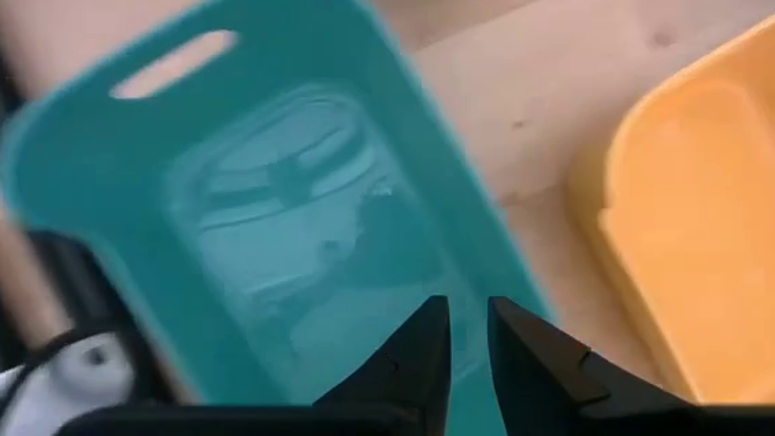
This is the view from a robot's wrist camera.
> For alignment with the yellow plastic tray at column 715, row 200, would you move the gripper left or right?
Right
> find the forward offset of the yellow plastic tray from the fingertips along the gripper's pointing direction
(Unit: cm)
14.5 centimeters
